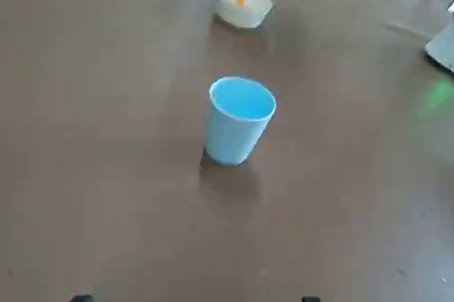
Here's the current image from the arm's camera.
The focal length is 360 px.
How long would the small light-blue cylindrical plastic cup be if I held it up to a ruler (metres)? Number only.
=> 0.103
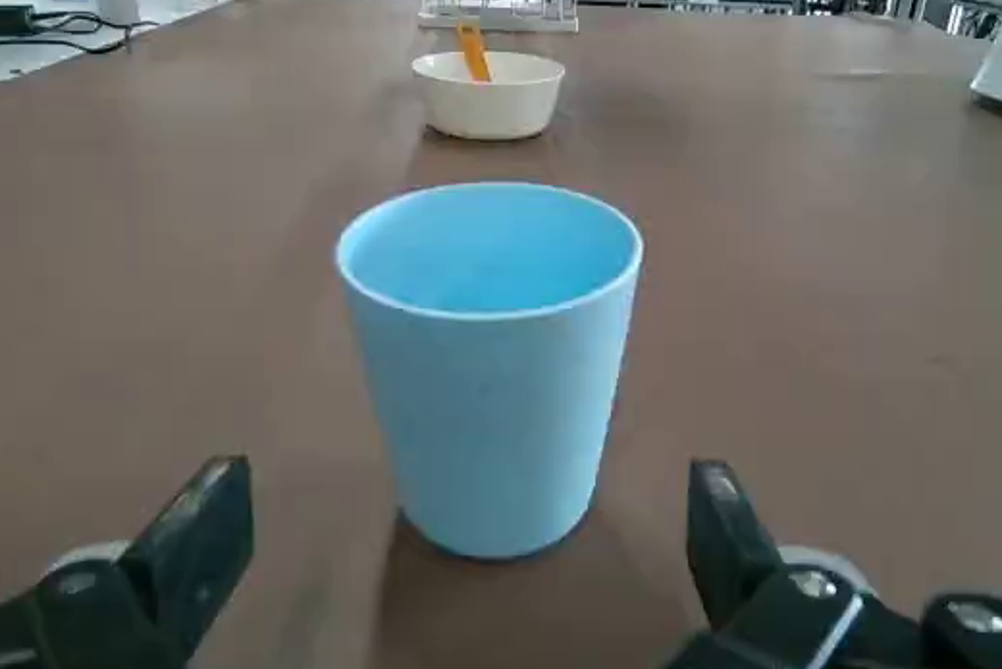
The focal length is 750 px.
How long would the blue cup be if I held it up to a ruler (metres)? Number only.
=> 0.104
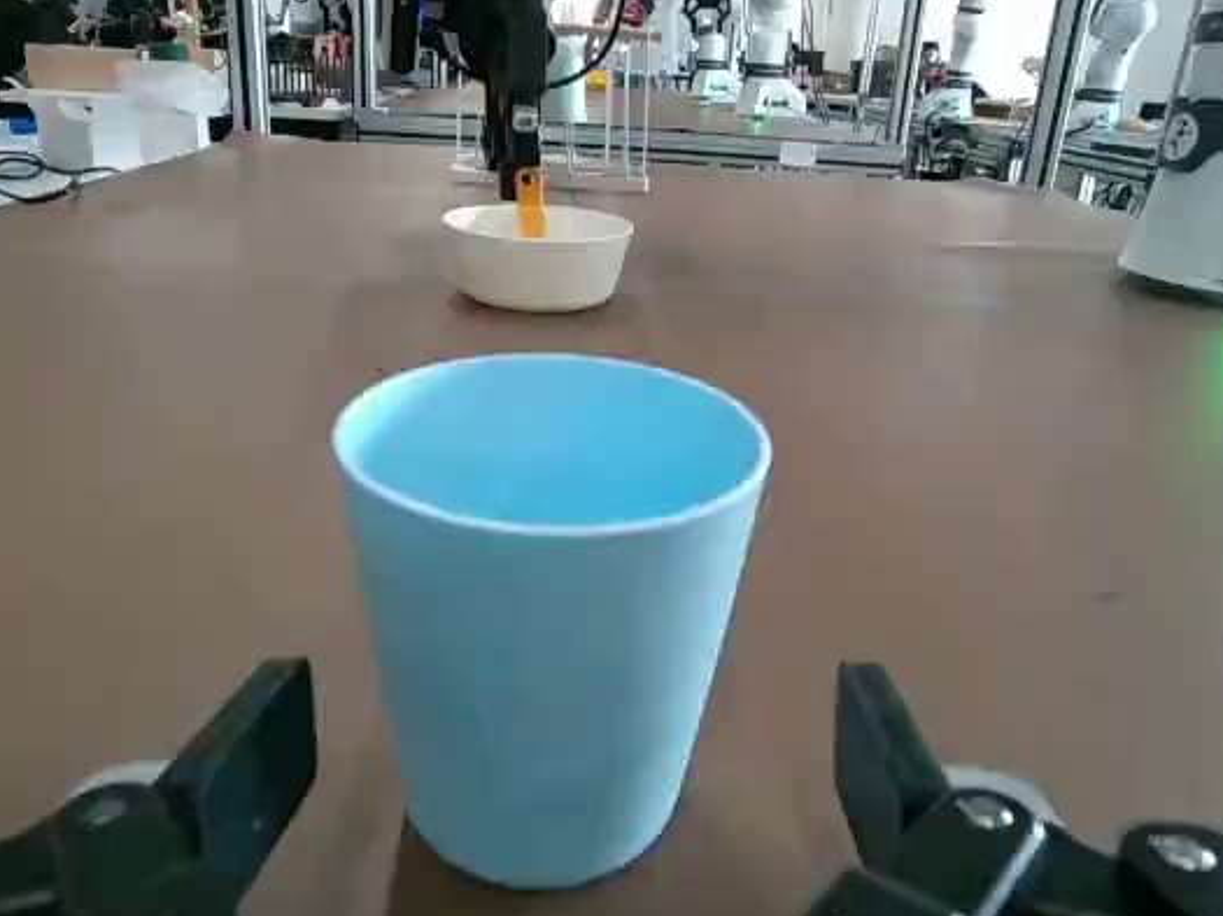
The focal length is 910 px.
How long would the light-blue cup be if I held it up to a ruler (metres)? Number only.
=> 0.103
